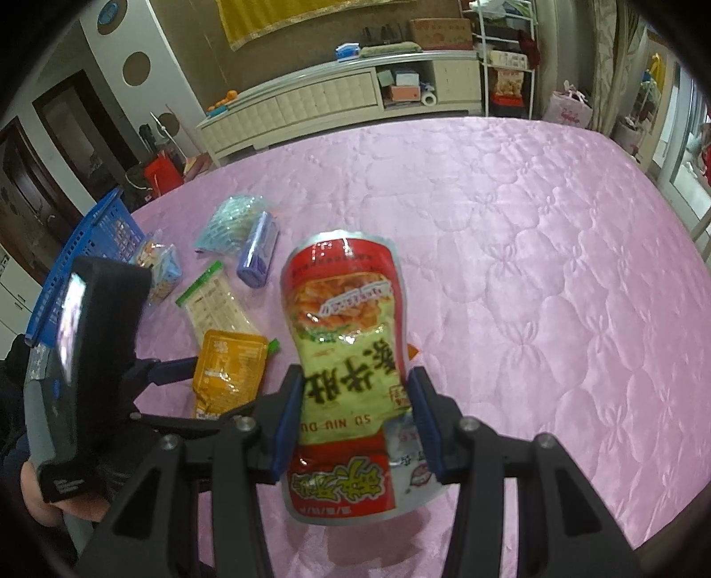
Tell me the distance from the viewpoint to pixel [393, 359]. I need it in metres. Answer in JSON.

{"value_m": 0.106}

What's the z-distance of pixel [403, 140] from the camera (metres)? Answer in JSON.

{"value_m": 0.324}

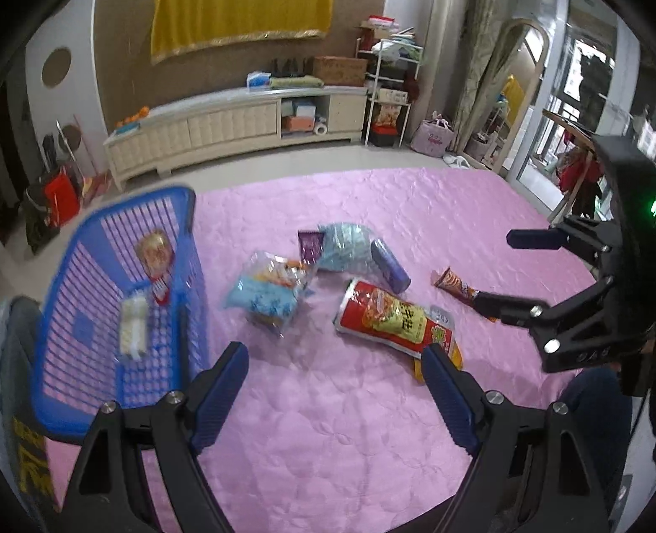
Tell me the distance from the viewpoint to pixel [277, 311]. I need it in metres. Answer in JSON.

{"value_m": 0.234}

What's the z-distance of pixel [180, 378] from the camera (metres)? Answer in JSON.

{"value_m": 0.119}

